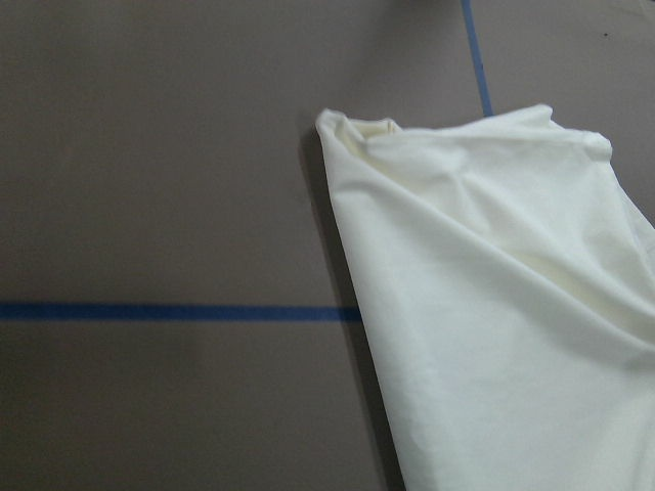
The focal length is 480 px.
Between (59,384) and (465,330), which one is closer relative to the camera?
(59,384)

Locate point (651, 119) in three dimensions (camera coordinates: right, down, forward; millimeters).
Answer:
(345, -138, 505)

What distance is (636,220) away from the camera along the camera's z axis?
1.449ft

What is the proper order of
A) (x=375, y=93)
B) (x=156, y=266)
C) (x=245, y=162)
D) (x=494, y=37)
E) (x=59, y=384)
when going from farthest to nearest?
(x=494, y=37)
(x=375, y=93)
(x=245, y=162)
(x=156, y=266)
(x=59, y=384)

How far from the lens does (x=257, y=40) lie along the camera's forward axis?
14.69 inches

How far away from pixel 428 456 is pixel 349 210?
0.171m

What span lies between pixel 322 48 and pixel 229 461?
1.034 feet

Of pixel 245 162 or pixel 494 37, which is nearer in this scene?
pixel 245 162

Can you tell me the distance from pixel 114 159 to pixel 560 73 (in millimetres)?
430

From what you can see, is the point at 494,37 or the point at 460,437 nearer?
the point at 460,437

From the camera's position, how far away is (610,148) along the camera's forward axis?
45.9cm

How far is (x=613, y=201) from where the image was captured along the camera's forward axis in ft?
1.443

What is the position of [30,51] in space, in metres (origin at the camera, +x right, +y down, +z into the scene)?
(-0.195, -0.129, 0.310)

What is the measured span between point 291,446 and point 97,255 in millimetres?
160

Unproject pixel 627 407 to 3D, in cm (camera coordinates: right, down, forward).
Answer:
(22.9, 12.2, 36.2)

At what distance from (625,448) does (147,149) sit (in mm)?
399

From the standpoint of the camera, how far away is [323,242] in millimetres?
331

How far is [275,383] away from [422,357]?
0.097 m

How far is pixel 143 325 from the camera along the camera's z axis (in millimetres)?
276

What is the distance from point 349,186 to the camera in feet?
1.138

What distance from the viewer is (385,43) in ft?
1.367

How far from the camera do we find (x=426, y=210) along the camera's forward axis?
36.3 cm

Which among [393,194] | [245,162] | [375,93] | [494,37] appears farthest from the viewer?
[494,37]
